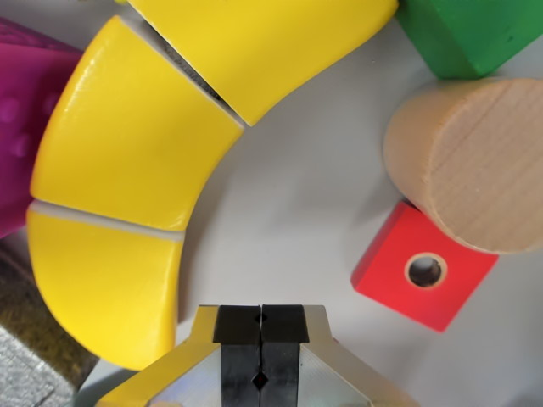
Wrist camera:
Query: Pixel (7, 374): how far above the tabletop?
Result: 1.1 inches
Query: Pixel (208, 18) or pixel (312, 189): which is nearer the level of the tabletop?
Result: pixel (312, 189)
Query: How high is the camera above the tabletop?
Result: 5.6 inches
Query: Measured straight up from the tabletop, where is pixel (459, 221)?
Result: 1.7 inches
